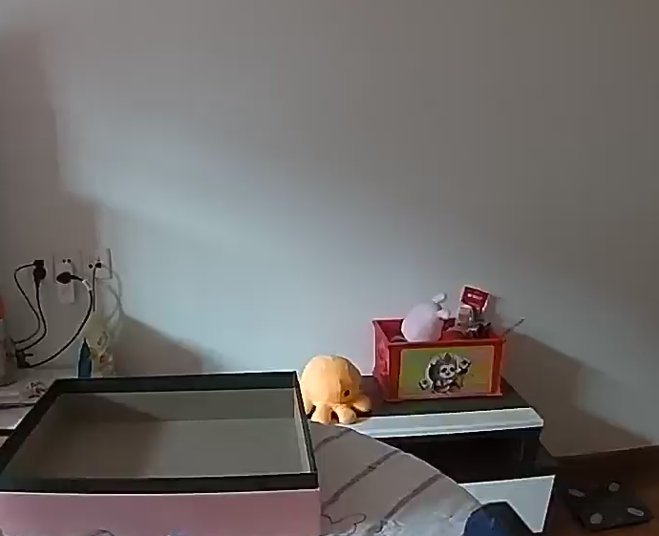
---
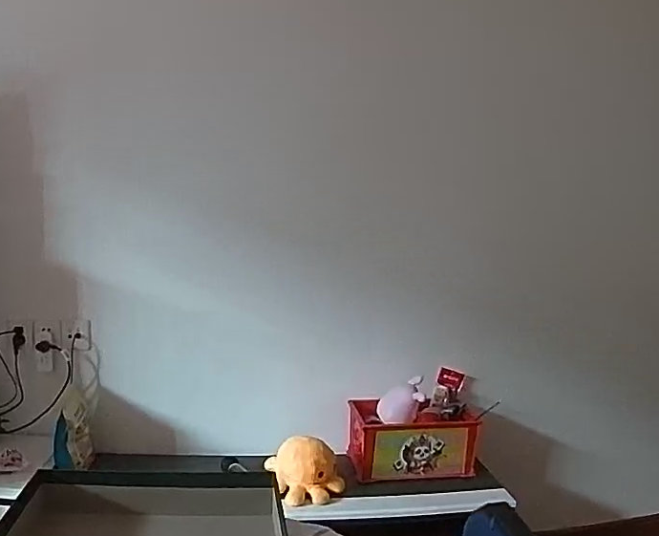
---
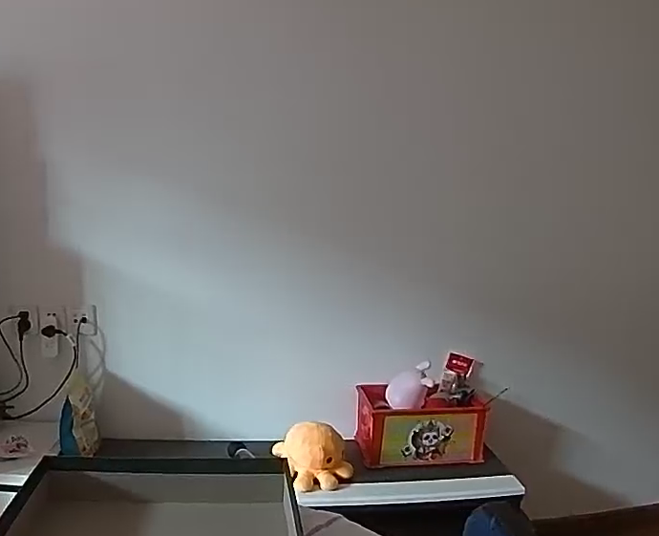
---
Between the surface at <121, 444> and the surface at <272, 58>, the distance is 3.7 ft.
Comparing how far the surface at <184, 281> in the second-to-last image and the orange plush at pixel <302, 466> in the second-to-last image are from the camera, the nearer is the orange plush at pixel <302, 466> in the second-to-last image.
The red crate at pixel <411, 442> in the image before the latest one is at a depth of 4.7 ft.
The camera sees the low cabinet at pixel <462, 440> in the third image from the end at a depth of 4.5 ft.
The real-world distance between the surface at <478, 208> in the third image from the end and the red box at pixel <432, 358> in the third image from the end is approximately 1.5 ft.
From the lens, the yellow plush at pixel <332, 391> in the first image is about 4.4 ft away.
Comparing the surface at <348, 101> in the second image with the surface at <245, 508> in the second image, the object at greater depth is the surface at <348, 101> in the second image.
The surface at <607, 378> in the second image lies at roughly 5.7 ft from the camera.
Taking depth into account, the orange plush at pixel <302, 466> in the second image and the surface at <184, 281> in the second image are 1.9 ft apart.
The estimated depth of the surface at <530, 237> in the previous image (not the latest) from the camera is 5.5 ft.
